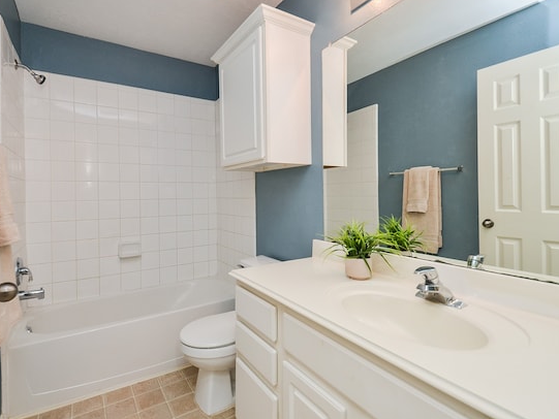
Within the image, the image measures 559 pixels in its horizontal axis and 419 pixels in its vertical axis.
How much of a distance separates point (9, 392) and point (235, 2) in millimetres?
2680

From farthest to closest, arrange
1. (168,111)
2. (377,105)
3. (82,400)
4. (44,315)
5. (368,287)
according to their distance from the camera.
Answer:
(168,111) → (44,315) → (82,400) → (377,105) → (368,287)

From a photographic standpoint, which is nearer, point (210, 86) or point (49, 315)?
point (49, 315)

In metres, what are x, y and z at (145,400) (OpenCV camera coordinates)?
(-0.80, 1.14, 1.66)

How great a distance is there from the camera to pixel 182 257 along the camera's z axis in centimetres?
267

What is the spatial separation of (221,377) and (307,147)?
1429mm

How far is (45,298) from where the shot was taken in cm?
208

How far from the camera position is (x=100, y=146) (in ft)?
7.45

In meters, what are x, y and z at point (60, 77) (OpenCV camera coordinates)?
(-1.69, -1.01, 2.10)

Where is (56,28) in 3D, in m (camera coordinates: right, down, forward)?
(-1.70, -1.37, 2.07)

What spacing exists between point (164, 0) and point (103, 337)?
220 centimetres

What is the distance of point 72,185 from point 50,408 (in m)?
1.50

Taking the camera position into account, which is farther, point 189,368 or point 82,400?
point 189,368

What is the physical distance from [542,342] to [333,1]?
5.58 ft

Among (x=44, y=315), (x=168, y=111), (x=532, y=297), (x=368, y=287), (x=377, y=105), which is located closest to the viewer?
(x=532, y=297)

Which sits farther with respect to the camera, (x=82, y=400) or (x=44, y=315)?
(x=44, y=315)

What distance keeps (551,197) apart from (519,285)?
0.92 feet

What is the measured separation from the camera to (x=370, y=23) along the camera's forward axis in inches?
54.9

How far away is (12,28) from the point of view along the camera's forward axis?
68.1 inches

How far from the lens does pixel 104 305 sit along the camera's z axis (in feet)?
7.42

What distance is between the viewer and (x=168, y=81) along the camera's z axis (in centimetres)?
256

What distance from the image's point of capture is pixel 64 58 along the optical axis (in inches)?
83.5

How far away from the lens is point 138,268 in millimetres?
2453
